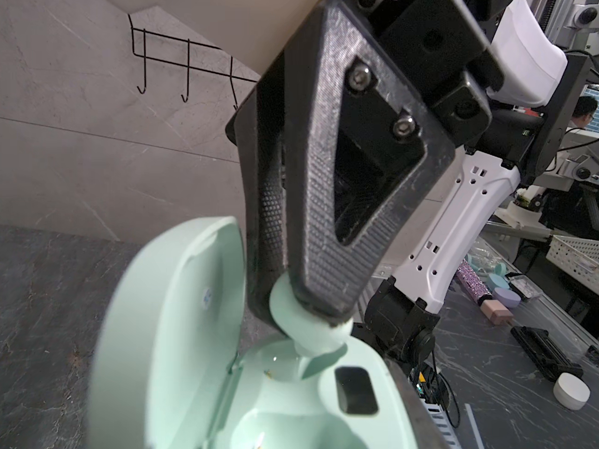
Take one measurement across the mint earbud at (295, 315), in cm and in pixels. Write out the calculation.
Physical span ≈ 2.0 cm
Endpoints: (270, 297), (340, 347)
Span in pixels = √((340 - 270)² + (347 - 297)²) = 86 px
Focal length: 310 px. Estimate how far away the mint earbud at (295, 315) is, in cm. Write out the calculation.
Distance from the camera = focal length × physical span / span in pixels = 310 × 2.0 / 86 = 7.2 cm
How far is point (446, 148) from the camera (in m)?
0.110
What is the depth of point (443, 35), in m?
0.102
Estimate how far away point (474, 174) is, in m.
0.385
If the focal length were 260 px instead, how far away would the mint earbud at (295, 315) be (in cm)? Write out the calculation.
Distance from the camera = focal length × physical span / span in pixels = 260 × 2.0 / 86 = 6.0 cm
